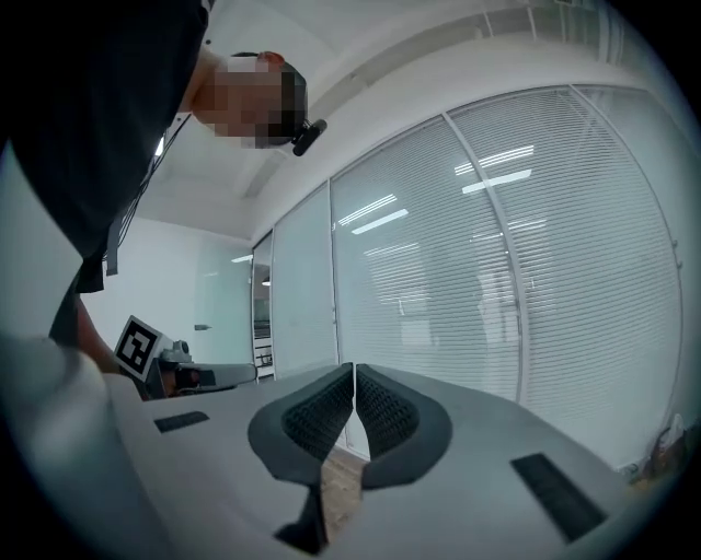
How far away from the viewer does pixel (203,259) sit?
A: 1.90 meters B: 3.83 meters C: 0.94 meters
A
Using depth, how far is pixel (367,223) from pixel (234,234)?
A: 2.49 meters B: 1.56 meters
A
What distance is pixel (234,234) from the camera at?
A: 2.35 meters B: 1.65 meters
A
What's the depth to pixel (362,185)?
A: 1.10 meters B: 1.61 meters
A
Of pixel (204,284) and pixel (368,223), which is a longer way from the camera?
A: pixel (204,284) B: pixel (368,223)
A
